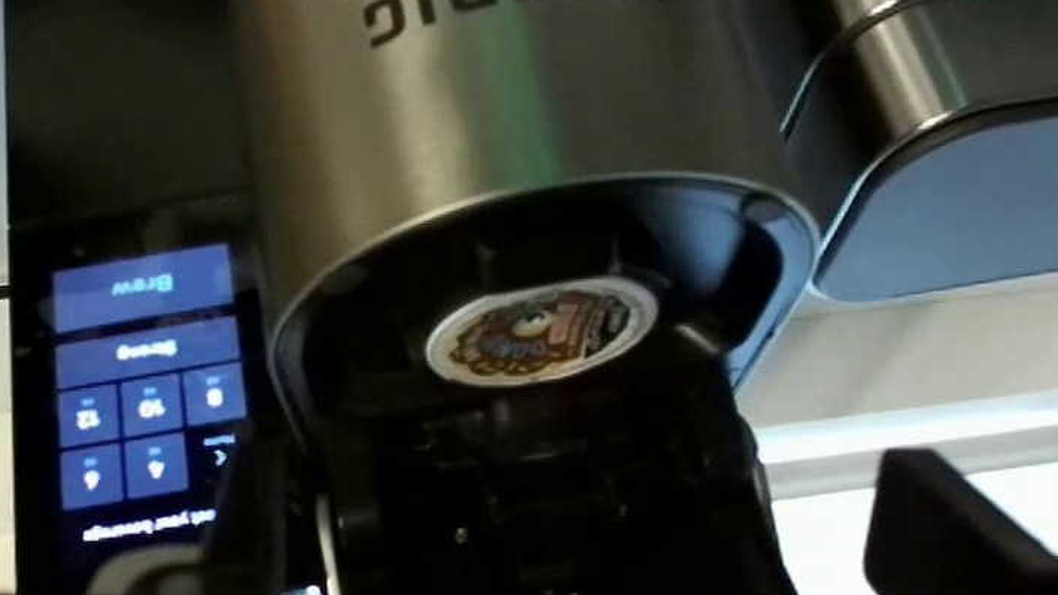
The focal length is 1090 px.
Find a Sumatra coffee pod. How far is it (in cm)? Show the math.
Position in the image: (529, 336)
Opposite edges: (427, 355), (656, 314)
Apparent span = √((656 − 427)² + (355 − 314)²) = 233 px
Physical span ≈ 5.0 cm
Distance = focal length × physical span ÷ apparent span = 1090 × 5.0 ÷ 233 = 23.4 cm
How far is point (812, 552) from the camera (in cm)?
110.5
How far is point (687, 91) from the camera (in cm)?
19.9
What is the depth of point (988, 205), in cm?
38.1
